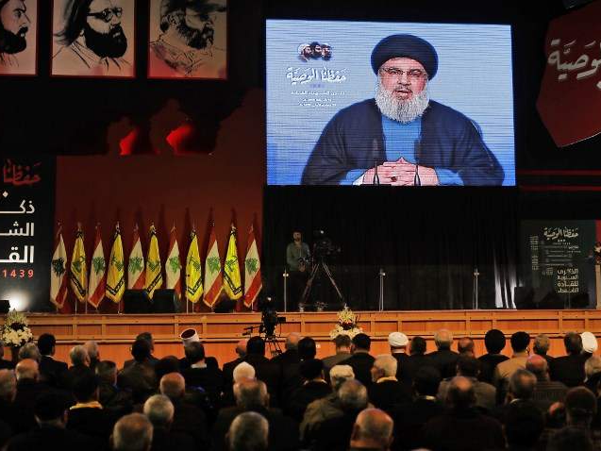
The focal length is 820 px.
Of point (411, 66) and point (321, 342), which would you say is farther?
point (411, 66)

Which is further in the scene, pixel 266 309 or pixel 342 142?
pixel 342 142

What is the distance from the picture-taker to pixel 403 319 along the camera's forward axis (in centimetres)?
1074

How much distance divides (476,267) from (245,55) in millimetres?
5110

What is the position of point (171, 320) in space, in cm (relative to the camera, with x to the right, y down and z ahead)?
(-164, 120, 1047)

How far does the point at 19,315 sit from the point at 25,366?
541 cm

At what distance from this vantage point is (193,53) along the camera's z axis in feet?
43.6

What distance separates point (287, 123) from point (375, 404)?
344 inches

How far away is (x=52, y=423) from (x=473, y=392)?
1.85 metres

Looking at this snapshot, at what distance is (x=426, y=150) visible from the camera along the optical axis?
43.8 ft

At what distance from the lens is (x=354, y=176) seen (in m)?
13.2

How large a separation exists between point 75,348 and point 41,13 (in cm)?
893

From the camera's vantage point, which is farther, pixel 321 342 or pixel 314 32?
pixel 314 32

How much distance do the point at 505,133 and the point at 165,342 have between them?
21.8ft

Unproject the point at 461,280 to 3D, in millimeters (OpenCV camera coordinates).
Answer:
(2620, 896, 13359)

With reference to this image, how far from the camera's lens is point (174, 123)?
13216 mm

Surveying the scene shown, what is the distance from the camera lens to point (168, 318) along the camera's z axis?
10.5m

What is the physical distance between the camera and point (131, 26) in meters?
13.3

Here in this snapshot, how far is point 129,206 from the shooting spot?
508 inches

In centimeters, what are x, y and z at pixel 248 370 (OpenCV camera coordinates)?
(-32, 89, 506)

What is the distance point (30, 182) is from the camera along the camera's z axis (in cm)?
1264
